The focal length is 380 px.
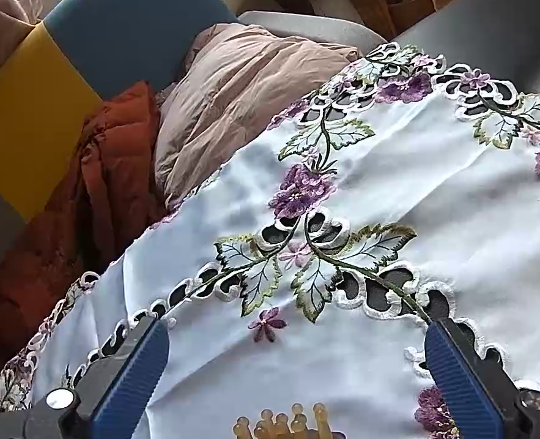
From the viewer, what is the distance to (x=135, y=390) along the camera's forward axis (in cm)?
8.9

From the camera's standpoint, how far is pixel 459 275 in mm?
206

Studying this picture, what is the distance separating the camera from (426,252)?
9.04 inches

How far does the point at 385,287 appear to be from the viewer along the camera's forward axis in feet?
0.766

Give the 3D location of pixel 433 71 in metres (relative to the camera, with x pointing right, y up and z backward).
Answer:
(0.162, 0.149, -0.330)

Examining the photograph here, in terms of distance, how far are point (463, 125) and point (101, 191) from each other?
55.9 centimetres

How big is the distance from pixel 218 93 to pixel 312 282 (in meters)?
0.376

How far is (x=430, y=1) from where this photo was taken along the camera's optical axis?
74.0 cm

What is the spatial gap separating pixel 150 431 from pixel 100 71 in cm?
80.0

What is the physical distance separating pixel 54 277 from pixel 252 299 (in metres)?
0.520

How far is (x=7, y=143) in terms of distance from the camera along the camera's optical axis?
30.64 inches

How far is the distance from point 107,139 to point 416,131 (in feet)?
1.746

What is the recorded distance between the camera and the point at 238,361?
0.853 feet

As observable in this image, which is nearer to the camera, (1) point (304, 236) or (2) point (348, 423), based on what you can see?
(2) point (348, 423)

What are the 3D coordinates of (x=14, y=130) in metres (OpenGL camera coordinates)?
(-0.649, 0.221, -0.774)

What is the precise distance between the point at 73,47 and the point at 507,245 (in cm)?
93.7

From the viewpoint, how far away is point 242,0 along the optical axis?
1.064 m

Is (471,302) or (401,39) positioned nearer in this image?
(471,302)

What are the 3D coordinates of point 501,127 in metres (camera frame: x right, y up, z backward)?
(0.181, 0.073, -0.250)

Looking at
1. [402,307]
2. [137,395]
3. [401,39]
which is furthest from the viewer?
[401,39]

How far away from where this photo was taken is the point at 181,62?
0.829 m

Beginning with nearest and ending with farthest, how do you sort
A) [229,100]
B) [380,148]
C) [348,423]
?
[348,423] < [380,148] < [229,100]

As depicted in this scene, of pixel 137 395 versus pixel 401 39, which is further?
pixel 401 39
